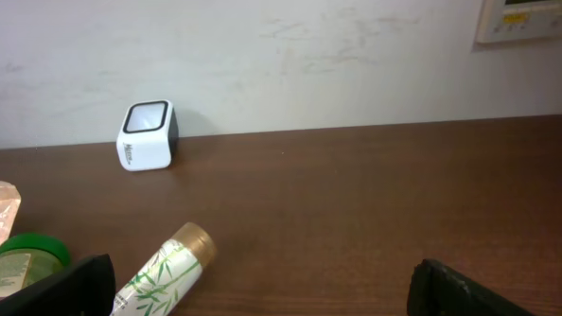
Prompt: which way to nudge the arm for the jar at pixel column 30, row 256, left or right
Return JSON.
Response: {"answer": "left"}

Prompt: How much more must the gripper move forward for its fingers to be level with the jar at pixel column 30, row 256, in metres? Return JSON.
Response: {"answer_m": 0.145}

